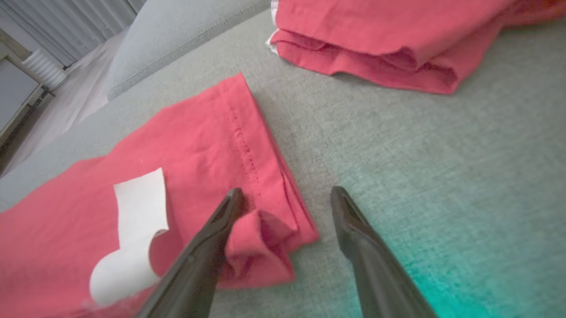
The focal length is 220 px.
What depth would a depth sensor at the camera report for the surface at (149, 219)?
(1) 5.9 centimeters
(2) 18.9 centimeters
(3) 10.6 centimeters
3
checking depth order, the surface at (305, 127) or the surface at (434, 193) nearer the camera?
(1) the surface at (434, 193)
(2) the surface at (305, 127)
1
What's the depth of the surface at (510, 102) in this frame?
(1) 4.3 centimeters
(2) 9.2 centimeters
2
Camera distance of the surface at (406, 239)?
(1) 28.4 centimeters
(2) 15.2 centimeters
(3) 53.1 centimeters
(4) 8.1 centimeters
4
